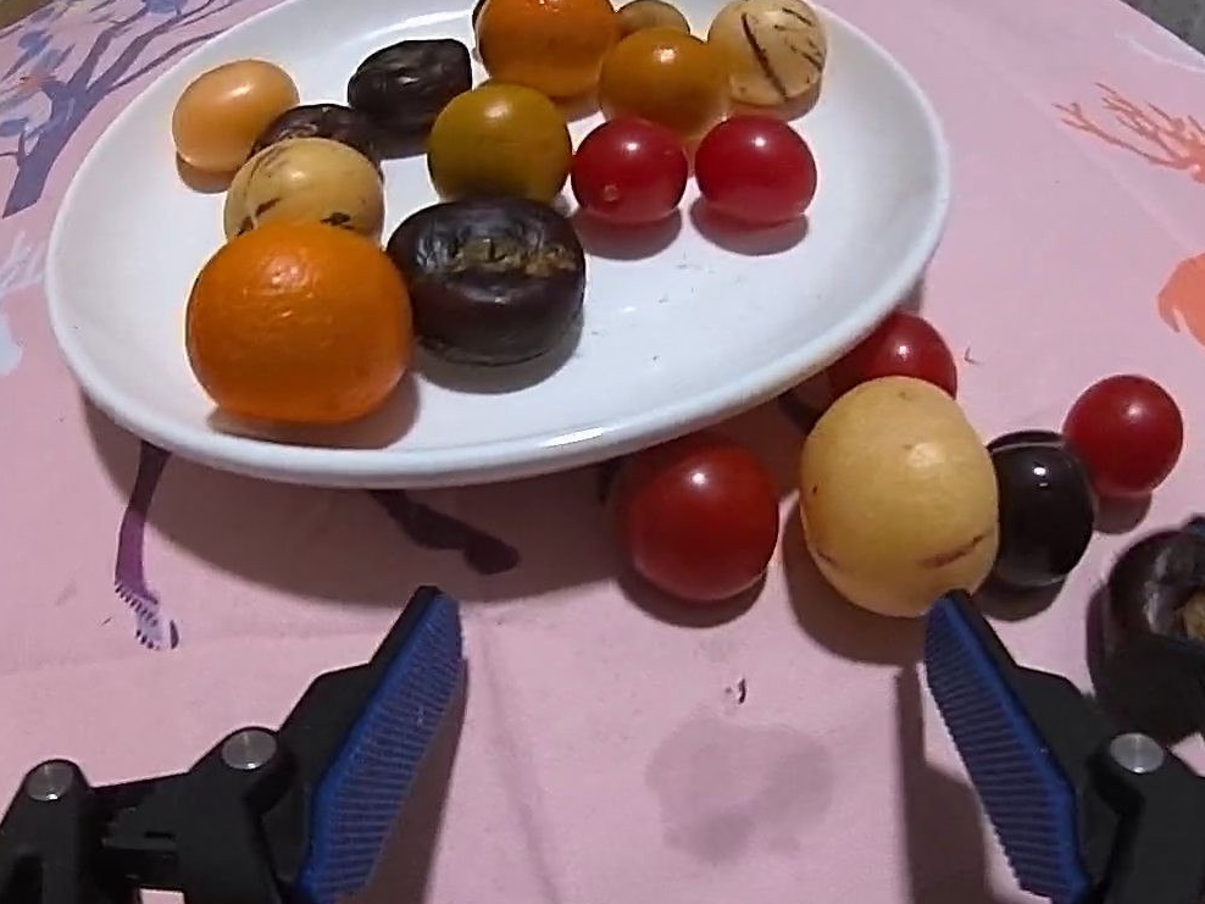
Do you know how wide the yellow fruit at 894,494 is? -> 3.4 cm
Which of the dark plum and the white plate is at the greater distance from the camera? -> the white plate
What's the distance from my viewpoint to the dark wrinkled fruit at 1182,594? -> 11.9 cm
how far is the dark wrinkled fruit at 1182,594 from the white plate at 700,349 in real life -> 11.5 cm
